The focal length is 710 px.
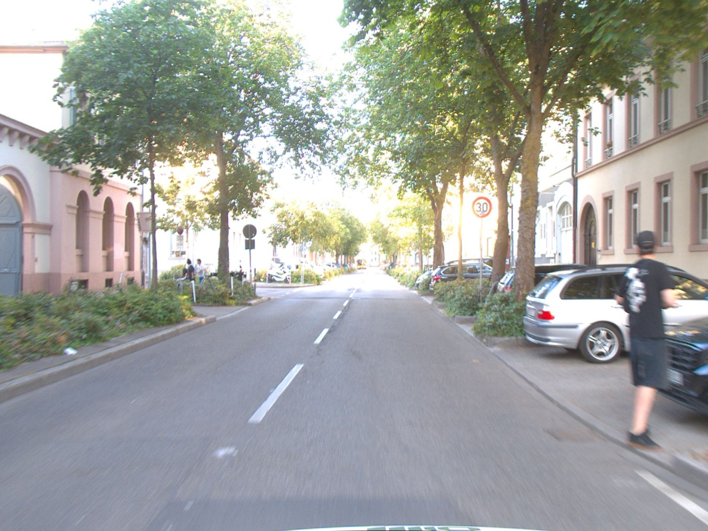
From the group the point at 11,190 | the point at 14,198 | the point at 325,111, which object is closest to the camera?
the point at 14,198

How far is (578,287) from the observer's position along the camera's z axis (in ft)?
40.7

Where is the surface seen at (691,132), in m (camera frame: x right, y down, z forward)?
(9.41, -3.52, 19.52)

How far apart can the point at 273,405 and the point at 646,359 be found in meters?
3.92

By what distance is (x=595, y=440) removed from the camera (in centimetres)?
670

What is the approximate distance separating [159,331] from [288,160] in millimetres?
16236

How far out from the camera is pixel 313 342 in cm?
1441

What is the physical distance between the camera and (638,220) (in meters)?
24.0

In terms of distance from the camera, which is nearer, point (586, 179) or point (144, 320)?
point (144, 320)

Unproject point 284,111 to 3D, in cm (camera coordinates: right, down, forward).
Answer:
(-263, -555, 2714)

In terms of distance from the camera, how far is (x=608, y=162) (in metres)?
26.3

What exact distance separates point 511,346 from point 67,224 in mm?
19275

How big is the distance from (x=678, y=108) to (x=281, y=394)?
16.7 metres

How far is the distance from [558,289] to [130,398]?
6.51m

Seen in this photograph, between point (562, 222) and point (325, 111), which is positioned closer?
point (325, 111)

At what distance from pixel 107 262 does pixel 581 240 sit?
67.2 feet

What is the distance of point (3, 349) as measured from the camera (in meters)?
10.0

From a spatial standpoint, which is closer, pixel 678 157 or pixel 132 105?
pixel 132 105

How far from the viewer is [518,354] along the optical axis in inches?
492

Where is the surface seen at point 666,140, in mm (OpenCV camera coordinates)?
(9445, -3604, 21177)

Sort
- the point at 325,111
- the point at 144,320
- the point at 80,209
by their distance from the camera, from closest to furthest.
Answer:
the point at 144,320
the point at 80,209
the point at 325,111

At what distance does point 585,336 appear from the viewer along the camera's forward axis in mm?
10998

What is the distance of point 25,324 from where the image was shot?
13345mm
